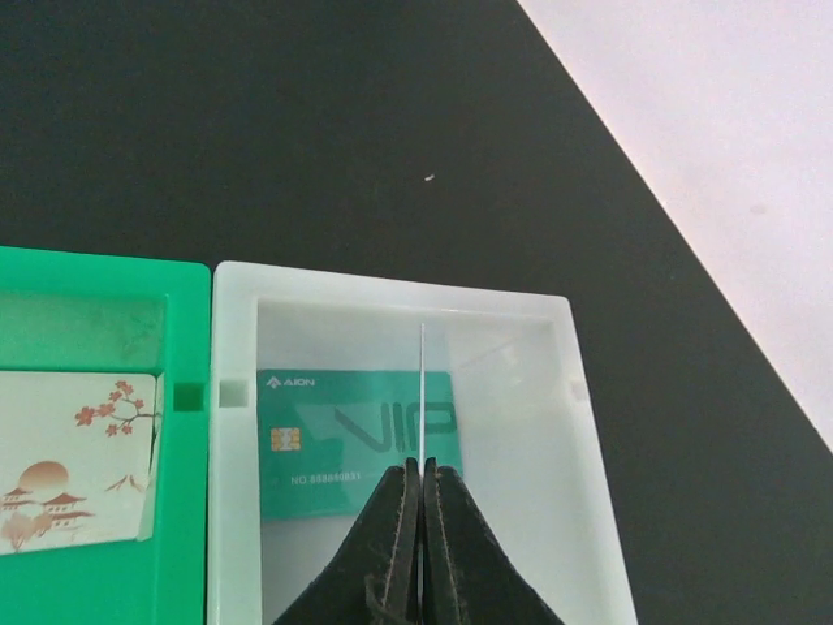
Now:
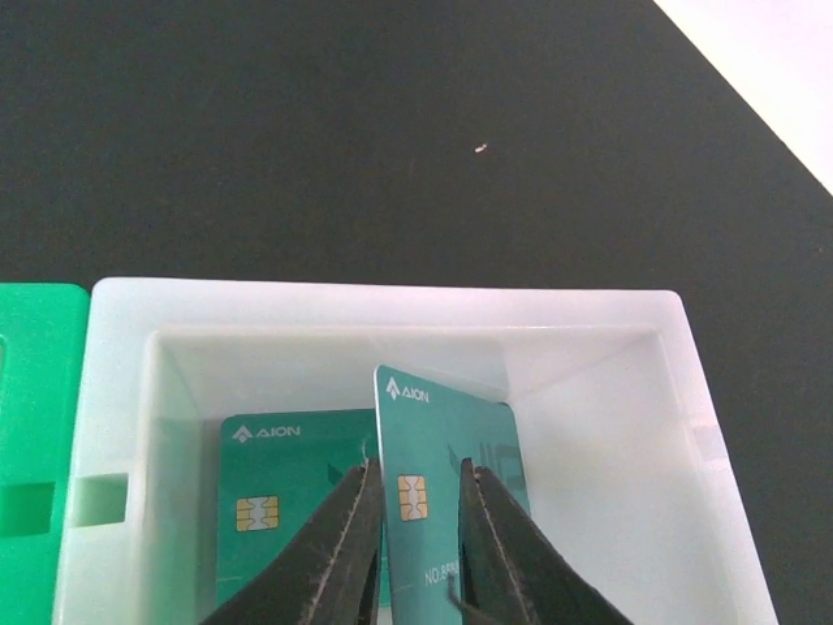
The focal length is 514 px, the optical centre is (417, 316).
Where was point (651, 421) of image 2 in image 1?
[545, 379]
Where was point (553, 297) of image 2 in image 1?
[490, 295]
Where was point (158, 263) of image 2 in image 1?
[179, 249]
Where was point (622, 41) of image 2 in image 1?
[541, 100]
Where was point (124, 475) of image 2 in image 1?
[244, 381]
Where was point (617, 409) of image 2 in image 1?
[524, 373]
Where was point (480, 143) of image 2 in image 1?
[429, 174]
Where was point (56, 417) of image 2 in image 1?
[201, 344]
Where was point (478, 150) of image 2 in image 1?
[427, 179]
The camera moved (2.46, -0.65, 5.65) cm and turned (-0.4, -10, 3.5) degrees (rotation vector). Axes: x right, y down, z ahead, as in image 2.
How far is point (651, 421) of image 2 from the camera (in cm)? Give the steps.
In image 1: (545, 379)
Lens distortion: small
Corrected for the turn = (545, 379) rotated by (0.4, 10, -3.5) degrees = (649, 368)
Parallax in y = 368 - 421 = -53 px
Pixels from centre = 368 - 316 = 52 px
Depth = (focal length * move down - pixels from centre * move ahead) / parallax = (514 * (-0.65) - 52 * 5.65) / (-53) = (-334.1 - 293.8) / (-53) = -627.9 / (-53) = 11.8 cm
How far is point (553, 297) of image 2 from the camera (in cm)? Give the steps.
In image 1: (490, 295)
Lens distortion: small
Corrected for the turn = (490, 295) rotated by (0.4, 10, -3.5) degrees = (583, 283)
Parallax in x = 583 - 553 = 30 px
Pixels from centre = 583 - 417 = 166 px
Depth = (focal length * move right - pixels from centre * move ahead) / parallax = (514 * 2.46 - 166 * 5.65) / 30 = (1264.44 - 937.9) / 30 = 326.54 / 30 = 10.9 cm
